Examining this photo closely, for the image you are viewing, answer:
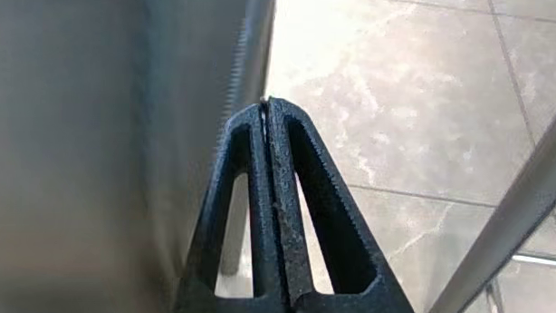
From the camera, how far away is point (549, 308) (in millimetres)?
932

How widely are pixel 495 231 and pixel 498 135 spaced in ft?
1.62

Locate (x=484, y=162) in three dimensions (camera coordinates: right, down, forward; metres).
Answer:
(0.376, 0.010, 1.119)

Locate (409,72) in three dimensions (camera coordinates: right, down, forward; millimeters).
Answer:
(275, -180, 1272)

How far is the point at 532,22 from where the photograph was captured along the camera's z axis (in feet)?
4.72

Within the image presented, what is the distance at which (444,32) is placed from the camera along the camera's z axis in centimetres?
138.0

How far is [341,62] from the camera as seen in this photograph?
1.27 m

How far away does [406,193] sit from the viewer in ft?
3.44

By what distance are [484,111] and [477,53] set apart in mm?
190

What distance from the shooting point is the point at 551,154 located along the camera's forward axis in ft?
2.04

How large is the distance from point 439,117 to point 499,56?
269 mm

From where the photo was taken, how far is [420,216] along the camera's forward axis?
3.340 ft

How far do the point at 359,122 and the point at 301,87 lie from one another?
140 millimetres

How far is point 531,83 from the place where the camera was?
128.8 cm

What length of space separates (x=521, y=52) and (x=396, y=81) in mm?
326

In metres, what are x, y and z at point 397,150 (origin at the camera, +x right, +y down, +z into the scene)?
(0.217, -0.013, 1.117)

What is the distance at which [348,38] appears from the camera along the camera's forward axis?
1.32 metres
